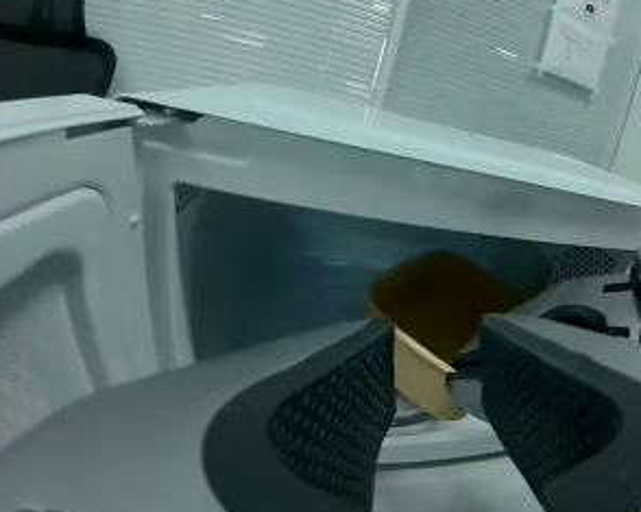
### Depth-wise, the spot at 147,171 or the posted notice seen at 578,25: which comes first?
The spot at 147,171 is closer to the camera.

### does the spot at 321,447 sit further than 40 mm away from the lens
Yes.

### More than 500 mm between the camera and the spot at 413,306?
No.

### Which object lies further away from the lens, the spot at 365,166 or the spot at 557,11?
I think the spot at 557,11.

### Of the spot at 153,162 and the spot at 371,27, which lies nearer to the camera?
the spot at 153,162

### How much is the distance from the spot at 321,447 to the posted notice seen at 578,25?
It comes to 1337 mm.

